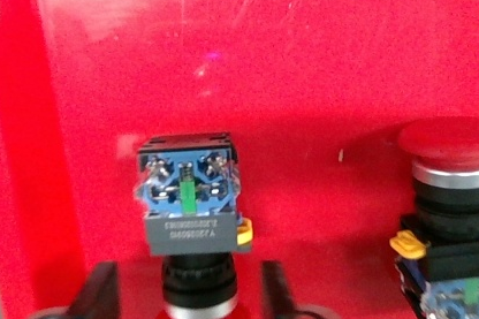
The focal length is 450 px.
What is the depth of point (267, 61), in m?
0.171
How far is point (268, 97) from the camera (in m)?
0.173
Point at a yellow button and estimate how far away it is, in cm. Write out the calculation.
Pixel: (404, 244)
Opposite edges: (397, 235), (419, 257)
Size in the image = √((419 − 397)² + (257 − 235)²) = 31 px
Actual size ≈ 1.1 cm
Distance from the camera = focal length × actual size / size in the image = 450 × 1.1 / 31 = 16.0 cm
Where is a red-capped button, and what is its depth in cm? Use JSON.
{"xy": [448, 142], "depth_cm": 15.9}
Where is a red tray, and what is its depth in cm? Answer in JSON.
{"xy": [299, 4], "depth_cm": 16.6}
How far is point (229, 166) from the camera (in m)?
0.158
